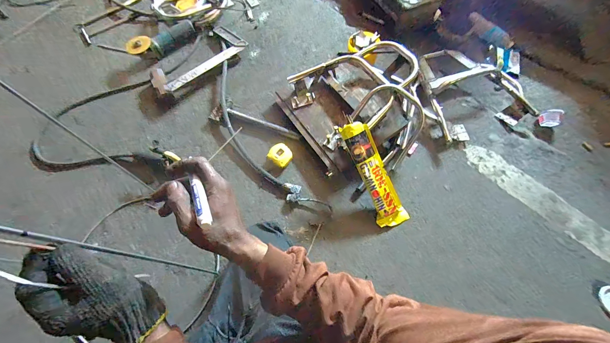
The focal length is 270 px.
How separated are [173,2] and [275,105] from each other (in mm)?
709

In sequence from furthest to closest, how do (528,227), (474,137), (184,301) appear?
(474,137) > (528,227) > (184,301)

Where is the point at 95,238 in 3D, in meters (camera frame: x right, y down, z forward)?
(-0.614, 0.196, 0.793)

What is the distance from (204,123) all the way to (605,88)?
4.796ft

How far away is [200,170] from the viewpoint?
0.337m

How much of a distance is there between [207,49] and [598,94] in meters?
1.525

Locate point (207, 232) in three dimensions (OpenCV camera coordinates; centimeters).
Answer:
(-11.3, 7.0, 31.1)

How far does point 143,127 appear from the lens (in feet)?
3.086

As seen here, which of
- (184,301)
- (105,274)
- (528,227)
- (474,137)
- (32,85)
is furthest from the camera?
(32,85)

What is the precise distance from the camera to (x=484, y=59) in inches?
43.97

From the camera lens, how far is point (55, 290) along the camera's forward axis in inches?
10.71

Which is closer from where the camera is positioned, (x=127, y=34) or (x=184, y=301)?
(x=184, y=301)

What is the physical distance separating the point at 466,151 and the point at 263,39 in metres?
0.863

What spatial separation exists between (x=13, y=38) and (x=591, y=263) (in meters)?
2.223

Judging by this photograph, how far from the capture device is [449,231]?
2.580 feet

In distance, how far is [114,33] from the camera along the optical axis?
3.729 feet

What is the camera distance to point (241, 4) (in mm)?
1185

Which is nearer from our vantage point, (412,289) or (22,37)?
(412,289)

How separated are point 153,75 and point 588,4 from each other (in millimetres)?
1551

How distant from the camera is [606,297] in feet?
2.310

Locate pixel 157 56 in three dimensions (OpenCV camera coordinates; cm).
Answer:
(-56.0, -43.5, 102.8)

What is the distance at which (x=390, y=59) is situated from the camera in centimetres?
100.4

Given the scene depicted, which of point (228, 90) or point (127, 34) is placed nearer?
point (228, 90)
